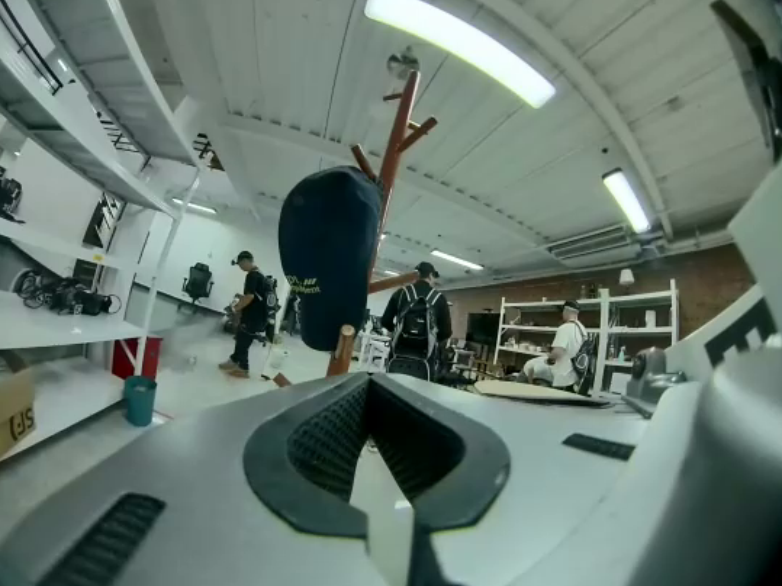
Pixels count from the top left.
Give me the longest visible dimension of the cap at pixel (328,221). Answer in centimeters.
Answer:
around 25.2 cm
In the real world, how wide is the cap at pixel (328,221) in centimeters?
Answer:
around 11.9 cm
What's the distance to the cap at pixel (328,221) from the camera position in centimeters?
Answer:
around 26.7 cm
